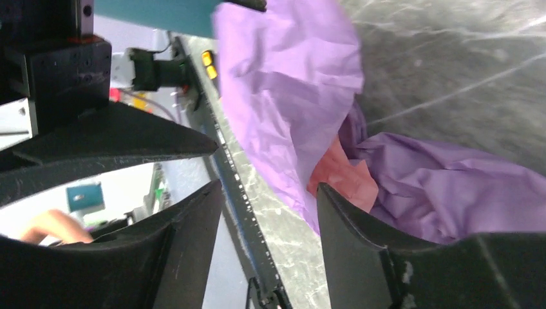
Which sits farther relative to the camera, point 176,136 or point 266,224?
point 266,224

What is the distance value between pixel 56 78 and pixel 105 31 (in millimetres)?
847

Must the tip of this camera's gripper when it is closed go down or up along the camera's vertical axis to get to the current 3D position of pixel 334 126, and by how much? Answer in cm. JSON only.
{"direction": "up", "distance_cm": 3.7}

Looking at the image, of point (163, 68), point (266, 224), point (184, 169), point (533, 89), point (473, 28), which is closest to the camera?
point (533, 89)

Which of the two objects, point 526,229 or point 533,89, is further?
point 533,89

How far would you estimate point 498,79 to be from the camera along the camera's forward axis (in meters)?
0.18

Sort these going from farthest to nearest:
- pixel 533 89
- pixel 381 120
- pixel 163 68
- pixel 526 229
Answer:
1. pixel 163 68
2. pixel 381 120
3. pixel 533 89
4. pixel 526 229

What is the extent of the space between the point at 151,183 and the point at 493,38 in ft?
3.75

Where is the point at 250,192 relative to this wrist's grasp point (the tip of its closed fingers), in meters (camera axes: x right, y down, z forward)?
(-0.042, 0.050, 0.334)

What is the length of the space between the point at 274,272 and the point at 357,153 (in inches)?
11.56

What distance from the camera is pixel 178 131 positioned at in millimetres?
174

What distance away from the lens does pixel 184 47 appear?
2.167ft

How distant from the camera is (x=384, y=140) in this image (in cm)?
22.6

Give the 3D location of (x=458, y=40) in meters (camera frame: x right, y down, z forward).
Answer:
(0.129, -0.081, 0.199)

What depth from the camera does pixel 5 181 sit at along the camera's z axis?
116 mm

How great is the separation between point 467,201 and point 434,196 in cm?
1.8

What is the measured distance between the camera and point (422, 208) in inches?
7.82

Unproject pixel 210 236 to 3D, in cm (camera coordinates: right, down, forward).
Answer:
(-3.1, 3.8, 12.6)

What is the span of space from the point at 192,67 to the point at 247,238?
394 millimetres

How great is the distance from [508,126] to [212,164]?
0.51 metres

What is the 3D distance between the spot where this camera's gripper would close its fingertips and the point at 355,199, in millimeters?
95

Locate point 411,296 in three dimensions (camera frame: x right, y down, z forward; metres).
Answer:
(0.024, 0.026, 0.051)

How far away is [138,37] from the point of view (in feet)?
2.81

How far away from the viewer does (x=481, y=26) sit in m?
0.19

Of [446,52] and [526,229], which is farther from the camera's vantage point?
[446,52]

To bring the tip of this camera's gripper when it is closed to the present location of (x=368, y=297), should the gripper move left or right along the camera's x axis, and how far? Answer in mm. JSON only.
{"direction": "right", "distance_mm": 27}

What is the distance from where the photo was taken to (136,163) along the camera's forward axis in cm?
15.1
